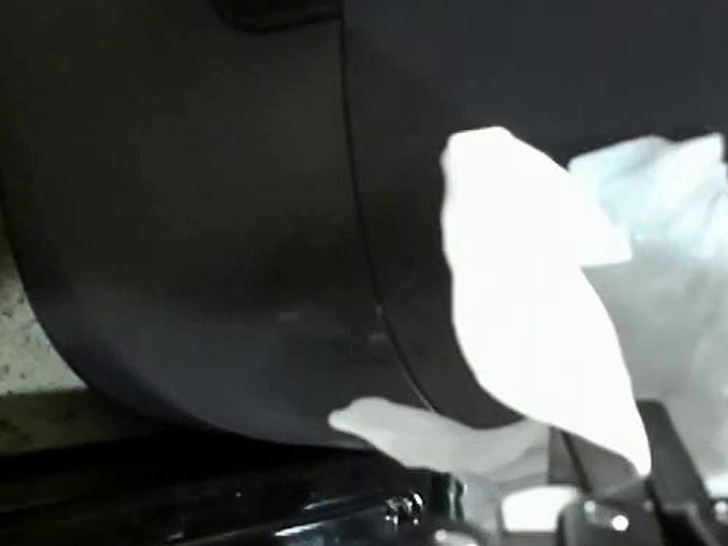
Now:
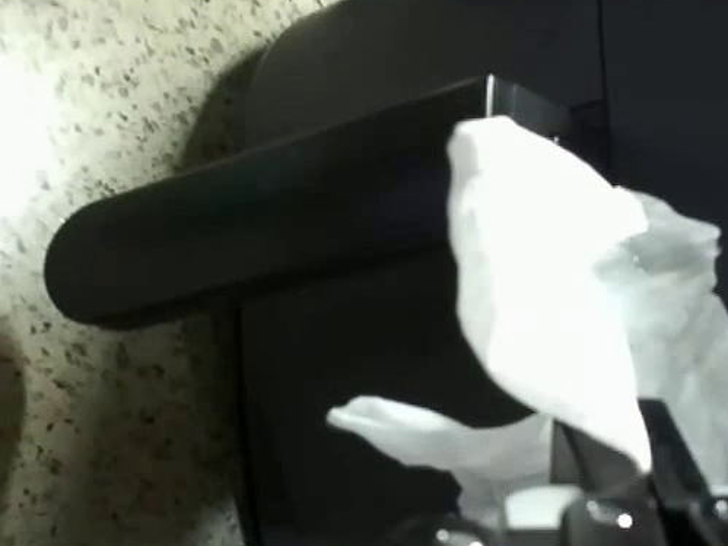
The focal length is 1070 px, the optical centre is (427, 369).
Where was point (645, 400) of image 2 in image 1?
moved
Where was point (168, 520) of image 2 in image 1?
out of view
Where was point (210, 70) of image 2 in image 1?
out of view
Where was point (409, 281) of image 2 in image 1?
out of view
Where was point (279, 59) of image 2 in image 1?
out of view
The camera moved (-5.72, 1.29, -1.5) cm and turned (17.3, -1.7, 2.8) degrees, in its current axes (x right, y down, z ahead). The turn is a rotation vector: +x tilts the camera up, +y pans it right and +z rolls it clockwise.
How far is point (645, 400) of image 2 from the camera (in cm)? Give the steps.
Same point in image 1: it moved, so can't triangulate
Depth: about 16.5 cm
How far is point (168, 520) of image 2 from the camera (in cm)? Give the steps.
Same point in image 1: out of view, so can't triangulate
Depth: about 32.0 cm
